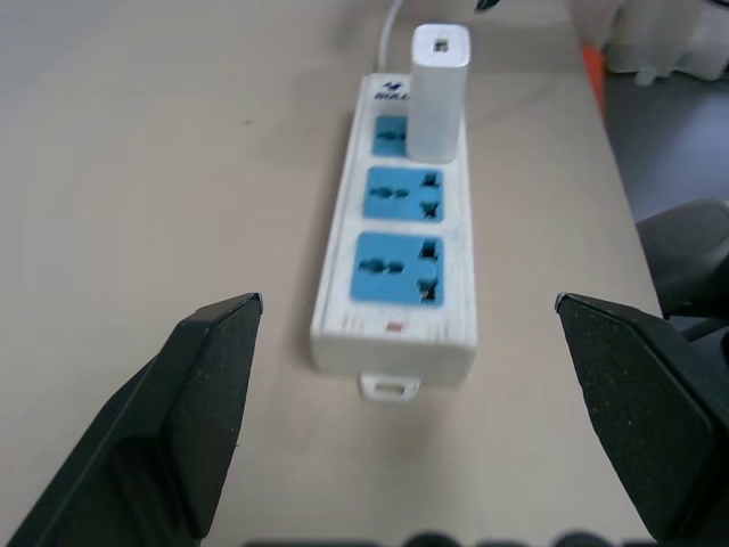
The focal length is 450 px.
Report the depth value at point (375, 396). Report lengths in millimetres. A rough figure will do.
Approximately 177mm
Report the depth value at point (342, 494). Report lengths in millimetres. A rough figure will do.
Approximately 156mm
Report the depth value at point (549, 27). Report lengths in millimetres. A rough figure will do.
Approximately 370mm
